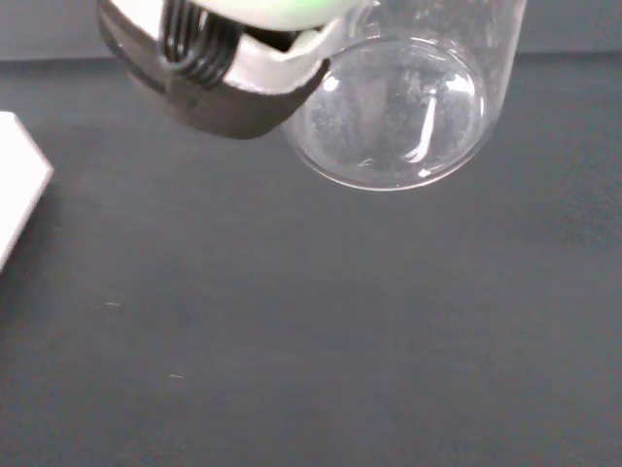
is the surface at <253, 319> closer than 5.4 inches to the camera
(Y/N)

N

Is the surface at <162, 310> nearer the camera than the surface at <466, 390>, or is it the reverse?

The surface at <466, 390>

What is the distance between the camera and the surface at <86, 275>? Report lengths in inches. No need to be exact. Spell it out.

Eleven inches

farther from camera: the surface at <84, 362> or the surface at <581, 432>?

The surface at <84, 362>

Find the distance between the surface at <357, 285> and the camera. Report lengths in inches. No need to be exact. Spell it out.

Ten inches

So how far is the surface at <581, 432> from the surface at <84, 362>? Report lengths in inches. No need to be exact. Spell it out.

Eight inches

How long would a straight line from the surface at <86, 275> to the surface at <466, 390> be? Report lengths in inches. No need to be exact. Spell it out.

Seven inches

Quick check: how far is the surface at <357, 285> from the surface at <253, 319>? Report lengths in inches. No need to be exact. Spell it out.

Two inches

